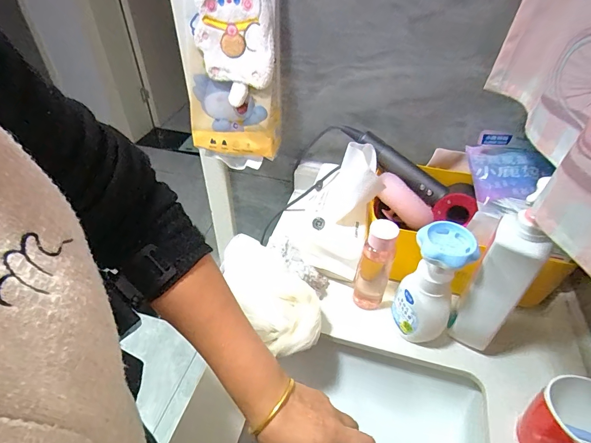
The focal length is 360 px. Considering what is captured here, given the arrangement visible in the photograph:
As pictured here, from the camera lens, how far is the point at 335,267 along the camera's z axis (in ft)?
1.935

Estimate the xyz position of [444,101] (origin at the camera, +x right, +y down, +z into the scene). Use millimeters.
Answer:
(259, -208, 629)

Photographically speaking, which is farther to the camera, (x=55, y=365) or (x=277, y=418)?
(x=277, y=418)

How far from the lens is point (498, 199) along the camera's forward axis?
0.557 metres

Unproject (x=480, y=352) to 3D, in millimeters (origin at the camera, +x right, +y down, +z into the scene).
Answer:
(269, 191, 526)

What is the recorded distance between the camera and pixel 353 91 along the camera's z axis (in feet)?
2.194

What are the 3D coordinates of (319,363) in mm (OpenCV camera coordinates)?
(39, 228, 580)

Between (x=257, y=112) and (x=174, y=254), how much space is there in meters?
0.409

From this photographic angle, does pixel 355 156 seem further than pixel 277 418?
Yes

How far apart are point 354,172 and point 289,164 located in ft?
0.894

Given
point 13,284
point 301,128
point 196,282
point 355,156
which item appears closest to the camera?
point 13,284

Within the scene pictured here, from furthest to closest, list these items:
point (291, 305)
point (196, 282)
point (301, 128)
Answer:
point (301, 128), point (291, 305), point (196, 282)

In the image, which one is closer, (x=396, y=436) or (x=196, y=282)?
(x=196, y=282)

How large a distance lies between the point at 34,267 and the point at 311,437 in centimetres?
27.1

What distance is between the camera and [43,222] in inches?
7.49

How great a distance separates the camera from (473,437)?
20.94 inches

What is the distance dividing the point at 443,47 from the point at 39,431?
67.4 centimetres

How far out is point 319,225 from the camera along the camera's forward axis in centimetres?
59.0

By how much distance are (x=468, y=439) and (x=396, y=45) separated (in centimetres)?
62.6

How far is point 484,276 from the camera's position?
0.452 meters

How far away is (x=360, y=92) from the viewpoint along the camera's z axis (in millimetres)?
668

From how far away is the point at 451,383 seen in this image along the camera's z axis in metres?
0.545

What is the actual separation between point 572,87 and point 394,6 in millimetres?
306
